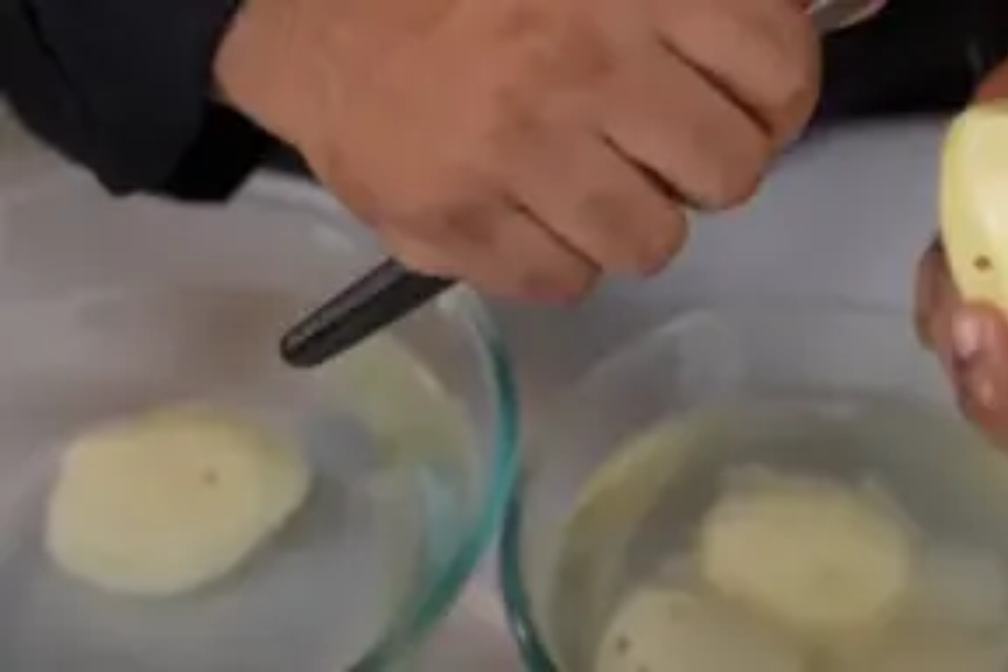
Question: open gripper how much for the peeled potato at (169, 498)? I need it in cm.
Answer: roughly 5.6 cm

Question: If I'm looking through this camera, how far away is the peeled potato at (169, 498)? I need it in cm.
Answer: roughly 134.9 cm

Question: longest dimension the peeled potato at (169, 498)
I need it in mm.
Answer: roughly 83 mm

